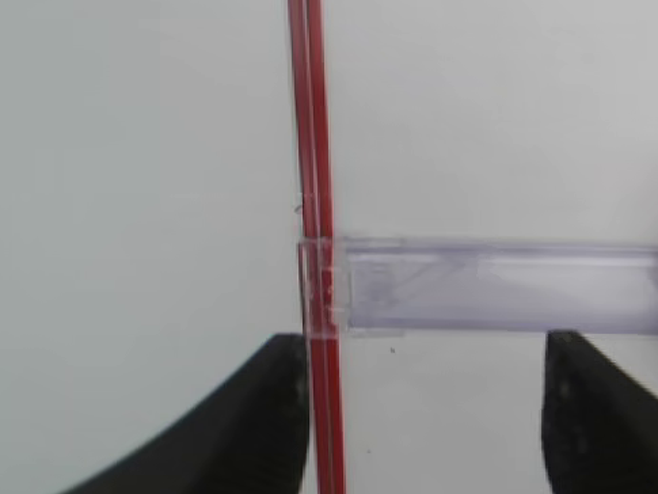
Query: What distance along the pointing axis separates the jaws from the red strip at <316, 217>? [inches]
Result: 4.7 inches or so.
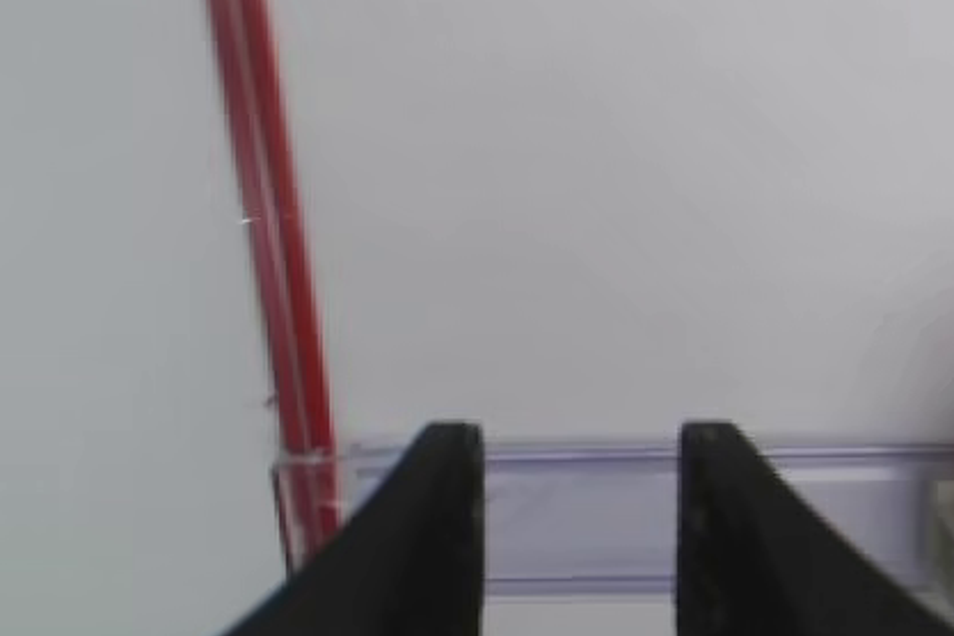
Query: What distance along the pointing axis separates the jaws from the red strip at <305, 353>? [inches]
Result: 4.0 inches or so.
